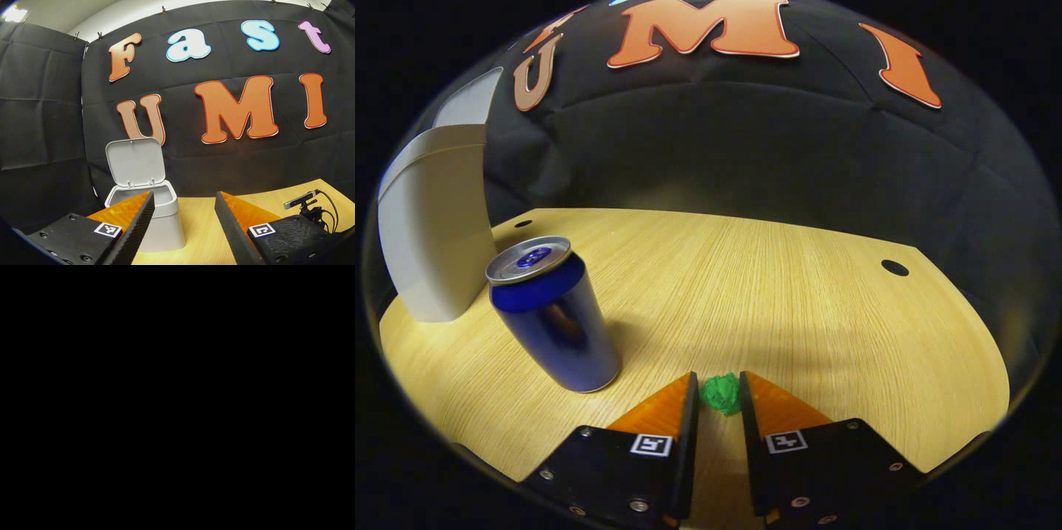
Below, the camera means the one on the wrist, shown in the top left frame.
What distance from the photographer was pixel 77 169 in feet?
2.699

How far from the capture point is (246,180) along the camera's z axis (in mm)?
711

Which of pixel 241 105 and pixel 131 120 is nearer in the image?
pixel 241 105

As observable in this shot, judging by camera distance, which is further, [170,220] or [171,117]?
[171,117]

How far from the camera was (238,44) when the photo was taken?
0.583 meters

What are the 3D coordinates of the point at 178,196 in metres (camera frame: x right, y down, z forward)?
(0.003, 0.473, 0.882)

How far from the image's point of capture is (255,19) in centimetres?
50.8

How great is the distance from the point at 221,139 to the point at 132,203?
0.632m

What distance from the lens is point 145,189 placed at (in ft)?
1.816

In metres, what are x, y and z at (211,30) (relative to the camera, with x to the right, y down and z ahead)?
(0.183, -0.632, 0.621)

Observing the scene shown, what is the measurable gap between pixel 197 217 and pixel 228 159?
38.0 centimetres

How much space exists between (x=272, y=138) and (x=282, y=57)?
0.463 metres

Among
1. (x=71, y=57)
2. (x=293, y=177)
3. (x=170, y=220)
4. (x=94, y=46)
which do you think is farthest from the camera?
(x=94, y=46)

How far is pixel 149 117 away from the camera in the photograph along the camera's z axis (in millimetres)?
802

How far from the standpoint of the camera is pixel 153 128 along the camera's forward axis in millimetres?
809

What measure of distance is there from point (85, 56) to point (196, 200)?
1482mm

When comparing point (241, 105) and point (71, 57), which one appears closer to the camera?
point (241, 105)

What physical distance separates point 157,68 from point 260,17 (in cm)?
71.4

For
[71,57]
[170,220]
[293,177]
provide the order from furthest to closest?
1. [71,57]
2. [293,177]
3. [170,220]

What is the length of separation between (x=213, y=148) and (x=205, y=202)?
0.378 meters

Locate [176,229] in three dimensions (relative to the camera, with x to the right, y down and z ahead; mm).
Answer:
(-8, 361, 388)

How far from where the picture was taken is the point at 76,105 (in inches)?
34.80

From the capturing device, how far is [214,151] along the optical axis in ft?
2.398
